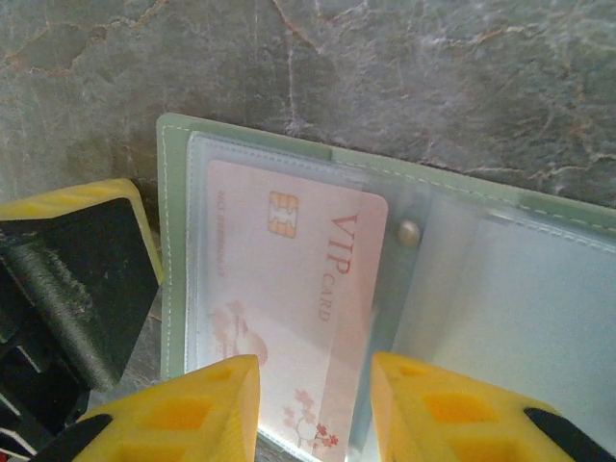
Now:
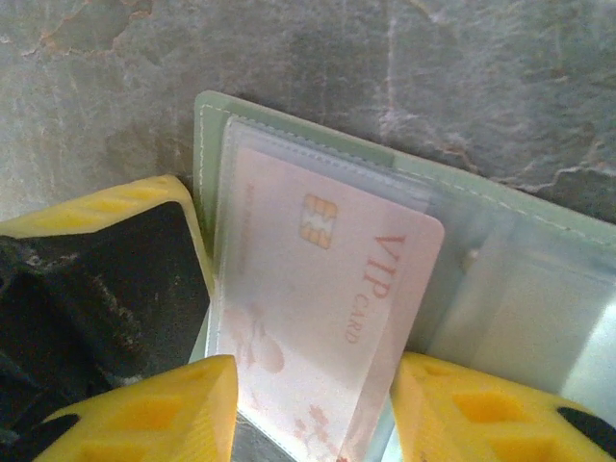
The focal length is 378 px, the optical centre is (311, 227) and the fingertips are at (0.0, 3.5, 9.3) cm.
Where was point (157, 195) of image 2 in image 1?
[109, 193]
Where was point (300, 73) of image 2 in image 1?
[226, 91]
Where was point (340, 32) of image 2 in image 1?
[253, 59]
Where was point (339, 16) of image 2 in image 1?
[252, 47]
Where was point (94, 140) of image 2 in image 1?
[56, 148]
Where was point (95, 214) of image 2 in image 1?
[53, 205]
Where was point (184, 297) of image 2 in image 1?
[131, 279]
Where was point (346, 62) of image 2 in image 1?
[259, 82]
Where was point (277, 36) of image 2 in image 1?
[207, 61]
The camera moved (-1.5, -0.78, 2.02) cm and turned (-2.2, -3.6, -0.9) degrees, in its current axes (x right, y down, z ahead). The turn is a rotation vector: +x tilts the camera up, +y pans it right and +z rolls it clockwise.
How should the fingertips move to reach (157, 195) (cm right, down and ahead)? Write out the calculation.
In image 1: (109, 193)
Lens distortion: small, but the point shifts too little to triangulate reliably
Depth by eye ≈ 9.7 cm
Right of the camera = (x - centre x) * depth / focal length = (157 - 311) * 9.7 / 378 = -4.0 cm
Down from the camera = (y - centre y) * depth / focal length = (195 - 227) * 9.7 / 378 = -0.8 cm
From the fingertips = (right, down, depth) - fingertips = (-4.0, -0.8, 9.7) - (0.0, 3.5, 9.3) = (-4.0, -4.3, 0.4) cm
Would closing now pinch that exact spot? no
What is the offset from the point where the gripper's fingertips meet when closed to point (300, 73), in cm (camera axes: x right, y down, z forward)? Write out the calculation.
In image 1: (226, 91)
Lens distortion: small
With the camera's turn undone = (226, 91) rotated by (2.2, 3.6, 0.9) degrees = (252, 75)
Parallax in x = 252 - 300 = -48 px
Pixels from centre = 252 - 311 = -59 px
Depth = (focal length * move right - pixels from centre * move ahead) / parallax = (378 * (-1.5) - (-59) * 2.02) / (-48) = (-567 - (-119.18)) / (-48) = -447.82 / (-48) = 9.3 cm
Right of the camera = (x - centre x) * depth / focal length = (300 - 311) * 9.3 / 378 = -0.3 cm
Down from the camera = (y - centre y) * depth / focal length = (73 - 227) * 9.3 / 378 = -3.8 cm
From the fingertips = (right, down, depth) - fingertips = (-0.3, -3.8, 9.3) - (0.0, 3.5, 9.3) = (-0.3, -7.3, 0.0) cm
Would closing now pinch that exact spot? no
